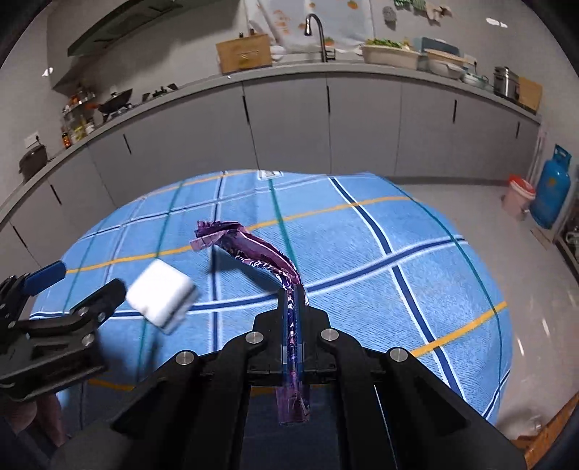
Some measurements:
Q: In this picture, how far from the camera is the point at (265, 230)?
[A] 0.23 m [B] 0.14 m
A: A
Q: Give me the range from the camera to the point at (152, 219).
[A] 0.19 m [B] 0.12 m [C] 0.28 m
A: C
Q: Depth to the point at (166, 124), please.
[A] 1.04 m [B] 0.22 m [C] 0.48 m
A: A
